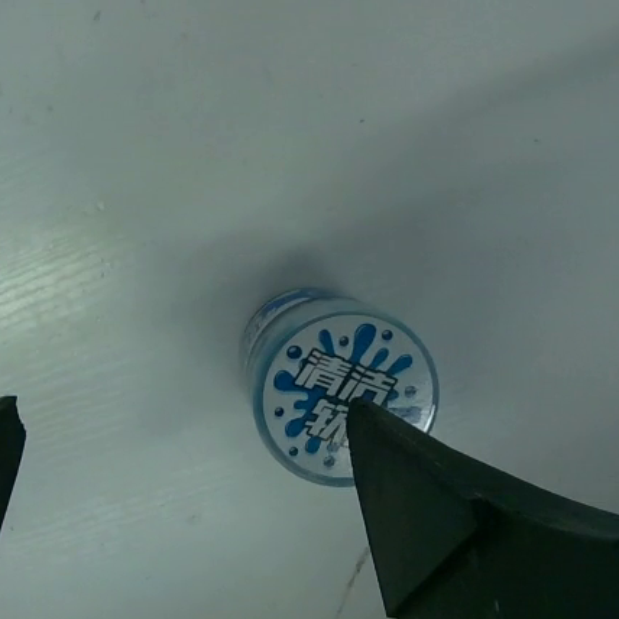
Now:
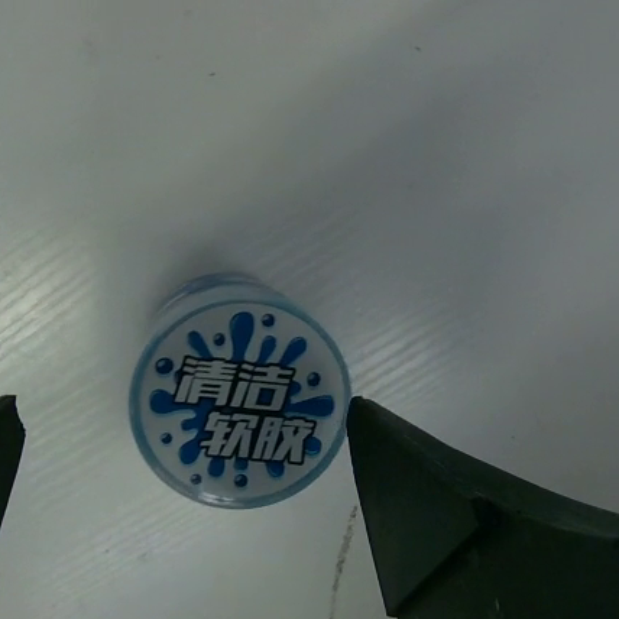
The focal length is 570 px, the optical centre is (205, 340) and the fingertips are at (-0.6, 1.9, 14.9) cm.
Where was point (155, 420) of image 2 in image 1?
[274, 394]
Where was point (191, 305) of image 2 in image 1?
[324, 309]
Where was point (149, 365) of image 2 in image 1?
[282, 348]
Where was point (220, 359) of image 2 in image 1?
[340, 357]
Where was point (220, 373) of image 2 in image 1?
[337, 369]
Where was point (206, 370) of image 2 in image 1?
[326, 364]
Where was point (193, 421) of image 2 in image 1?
[304, 403]
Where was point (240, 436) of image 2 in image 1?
[339, 424]
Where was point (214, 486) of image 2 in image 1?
[307, 461]
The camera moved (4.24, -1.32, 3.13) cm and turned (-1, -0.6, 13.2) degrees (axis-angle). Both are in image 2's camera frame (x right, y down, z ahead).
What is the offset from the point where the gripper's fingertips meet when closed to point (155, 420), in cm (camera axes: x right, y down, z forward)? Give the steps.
In image 1: (274, 394)
Lens distortion: small
With the camera's turn undone = (274, 394) rotated by (1, 0.6, -13.2) degrees = (289, 366)
Disparity in x = 289 - 155 = 134 px
Pixels from centre = 289 - 205 = 84 px
Depth = (focal length * move right - pixels from centre * move ahead) / disparity = (570 * 4.24 - 84 * 3.13) / 134 = (2416.8 - 262.92) / 134 = 2153.88 / 134 = 16.1 cm
Right of the camera = (x - centre x) * depth / focal length = (155 - 205) * 16.1 / 570 = -1.4 cm
Down from the camera = (y - centre y) * depth / focal length = (420 - 340) * 16.1 / 570 = 2.3 cm
Offset = (right, down, depth) - fingertips = (-1.4, 2.3, 16.1) - (-0.6, 1.9, 14.9) = (-0.8, 0.4, 1.2) cm
Would closing now pinch that exact spot? maybe
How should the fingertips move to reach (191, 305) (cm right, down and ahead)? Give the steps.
In image 1: (324, 309)
Lens distortion: small
With the camera's turn undone = (324, 309) rotated by (1, 0.6, -13.2) degrees = (319, 272)
Disparity in x = 319 - 191 = 128 px
Pixels from centre = 319 - 205 = 114 px
Depth = (focal length * move right - pixels from centre * move ahead) / disparity = (570 * 4.24 - 114 * 3.13) / 128 = (2416.8 - 356.82) / 128 = 2059.98 / 128 = 16.1 cm
Right of the camera = (x - centre x) * depth / focal length = (191 - 205) * 16.1 / 570 = -0.4 cm
Down from the camera = (y - centre y) * depth / focal length = (305 - 340) * 16.1 / 570 = -1.0 cm
Offset = (right, down, depth) - fingertips = (-0.4, -1.0, 16.1) - (-0.6, 1.9, 14.9) = (0.2, -2.9, 1.2) cm
Would closing now pinch that exact spot? no
